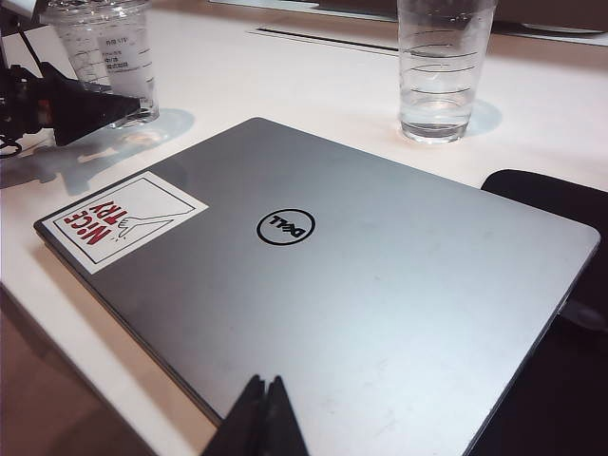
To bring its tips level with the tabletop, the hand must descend 0.115 m.
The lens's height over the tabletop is 0.203 m.
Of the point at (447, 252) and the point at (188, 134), the point at (188, 134) is lower.
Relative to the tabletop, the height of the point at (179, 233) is 0.022 m.
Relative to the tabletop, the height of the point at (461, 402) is 0.023 m.
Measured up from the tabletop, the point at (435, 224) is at 0.025 m.
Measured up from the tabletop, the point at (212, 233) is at 0.023 m.
